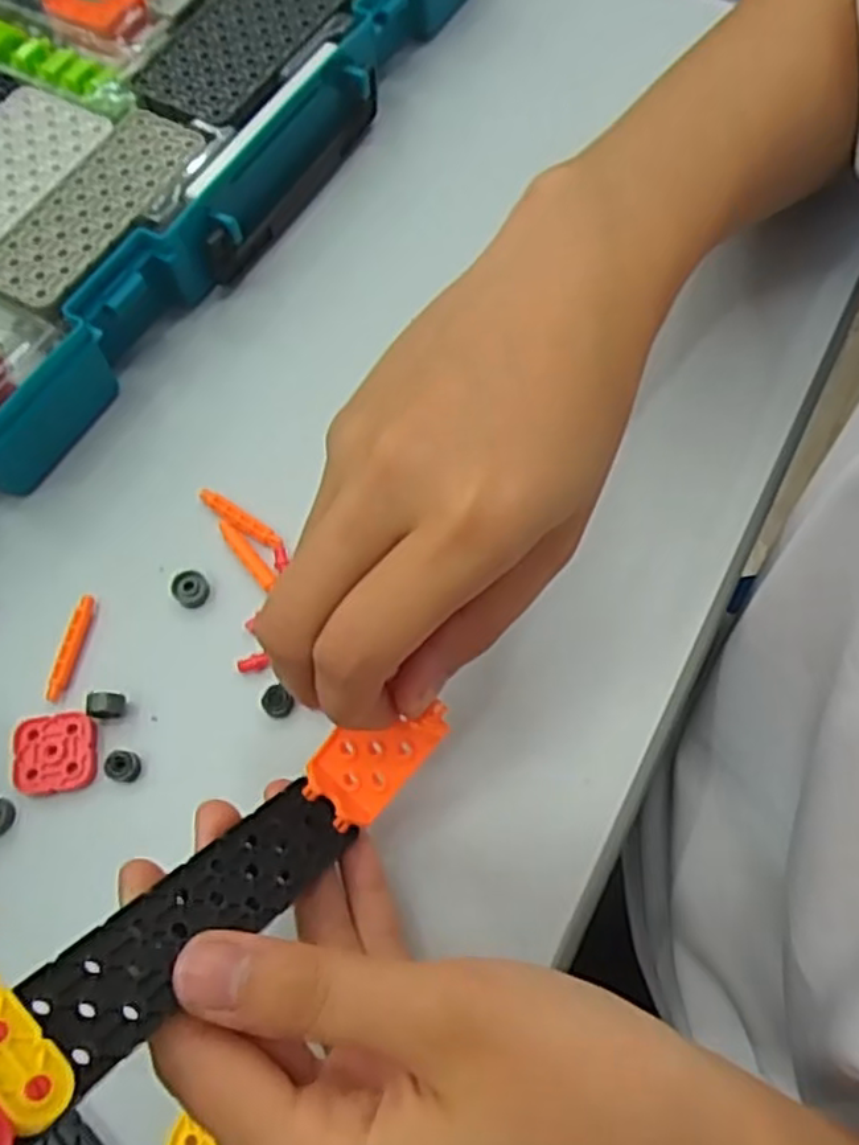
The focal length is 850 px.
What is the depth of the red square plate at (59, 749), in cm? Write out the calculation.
Edge pixels: (11, 754), (97, 754)
Real size ≈ 2.8 cm
Apparent size = 97 - 11 = 86 px
Distance from the camera = focal length · real size / apparent size = 850 · 2.8 / 86 = 27.7 cm
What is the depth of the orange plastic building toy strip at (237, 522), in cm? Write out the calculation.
Edge pixels: (199, 492), (280, 545)
Real size ≈ 3.5 cm
Apparent size = √((280 - 199)² + (545 - 492)²) = 97 px
Distance from the camera = focal length · real size / apparent size = 850 · 3.5 / 97 = 30.7 cm
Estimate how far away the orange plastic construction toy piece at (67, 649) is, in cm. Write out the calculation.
Edge pixels: (91, 595), (51, 703)
Real size ≈ 4.0 cm
Apparent size = √((91 - 51)² + (703 - 595)²) = 115 px
Distance from the camera = focal length · real size / apparent size = 850 · 4.0 / 115 = 29.6 cm
